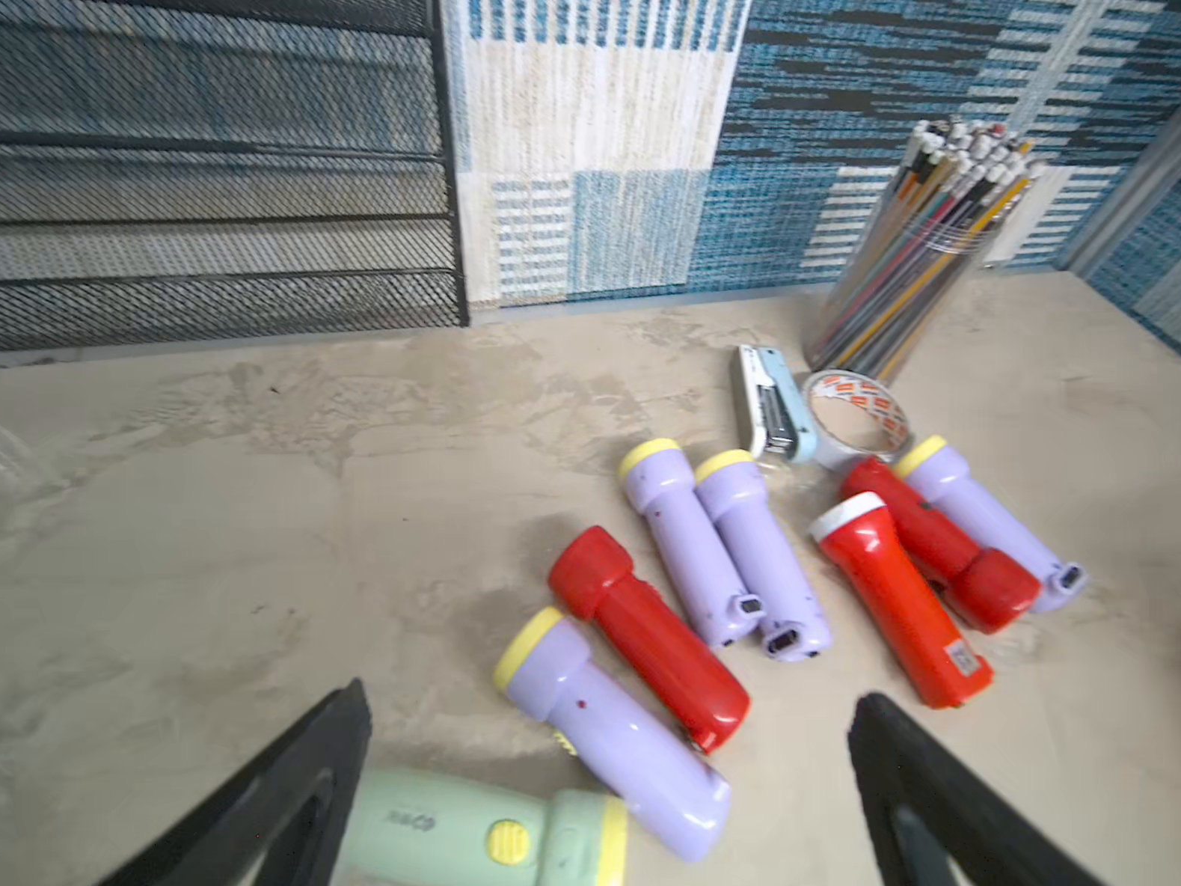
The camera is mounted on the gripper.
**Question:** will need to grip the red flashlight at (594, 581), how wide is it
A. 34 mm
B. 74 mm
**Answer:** A

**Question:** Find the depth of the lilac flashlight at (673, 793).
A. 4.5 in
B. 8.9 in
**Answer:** B

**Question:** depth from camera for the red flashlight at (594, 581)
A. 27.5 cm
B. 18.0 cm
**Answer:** A

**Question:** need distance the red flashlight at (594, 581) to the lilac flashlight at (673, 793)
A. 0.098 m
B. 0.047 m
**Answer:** A

